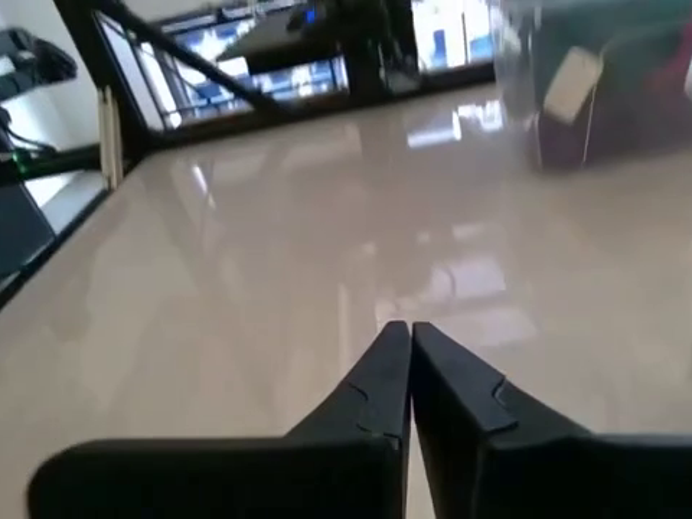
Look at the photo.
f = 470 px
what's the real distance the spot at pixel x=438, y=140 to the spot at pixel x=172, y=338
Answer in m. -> About 0.377m
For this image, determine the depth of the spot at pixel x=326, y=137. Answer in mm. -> About 662mm
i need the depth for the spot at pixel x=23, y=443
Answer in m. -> About 0.296m
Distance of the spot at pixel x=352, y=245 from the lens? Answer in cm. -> About 40.4cm
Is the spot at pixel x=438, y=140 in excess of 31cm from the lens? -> Yes
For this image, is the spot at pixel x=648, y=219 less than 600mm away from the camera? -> Yes
